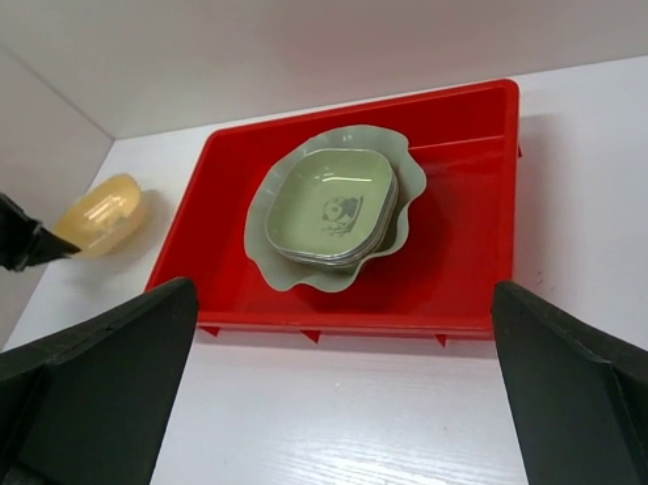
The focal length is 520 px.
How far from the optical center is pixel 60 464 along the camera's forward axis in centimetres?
8.8

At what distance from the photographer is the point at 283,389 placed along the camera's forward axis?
575 mm

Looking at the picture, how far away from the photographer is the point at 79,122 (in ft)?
3.195

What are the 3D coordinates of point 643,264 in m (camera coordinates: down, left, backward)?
(0.021, -0.298, -0.458)

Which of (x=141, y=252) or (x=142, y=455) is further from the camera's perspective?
(x=141, y=252)

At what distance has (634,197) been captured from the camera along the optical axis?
0.492 metres

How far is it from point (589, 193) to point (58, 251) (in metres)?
0.700

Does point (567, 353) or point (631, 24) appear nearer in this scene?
point (567, 353)

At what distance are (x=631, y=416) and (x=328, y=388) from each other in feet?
1.637

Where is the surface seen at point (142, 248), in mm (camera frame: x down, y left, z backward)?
(8, 279, -818)

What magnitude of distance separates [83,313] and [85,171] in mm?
308

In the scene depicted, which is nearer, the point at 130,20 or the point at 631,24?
the point at 631,24

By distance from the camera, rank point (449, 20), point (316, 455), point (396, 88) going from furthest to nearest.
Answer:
point (396, 88)
point (449, 20)
point (316, 455)

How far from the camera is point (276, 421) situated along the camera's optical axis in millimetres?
560

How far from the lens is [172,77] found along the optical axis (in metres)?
0.820

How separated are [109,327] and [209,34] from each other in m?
0.692

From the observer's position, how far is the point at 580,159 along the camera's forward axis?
1.780 ft

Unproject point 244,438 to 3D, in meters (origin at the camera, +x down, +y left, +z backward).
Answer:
(0.211, 0.084, -0.567)

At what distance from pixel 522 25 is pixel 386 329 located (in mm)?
392

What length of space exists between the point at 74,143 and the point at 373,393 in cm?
74.9

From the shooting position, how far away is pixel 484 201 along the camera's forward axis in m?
0.568

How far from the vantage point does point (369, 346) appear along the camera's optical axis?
0.552 metres

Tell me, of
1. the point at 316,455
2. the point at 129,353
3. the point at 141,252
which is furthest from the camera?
the point at 141,252
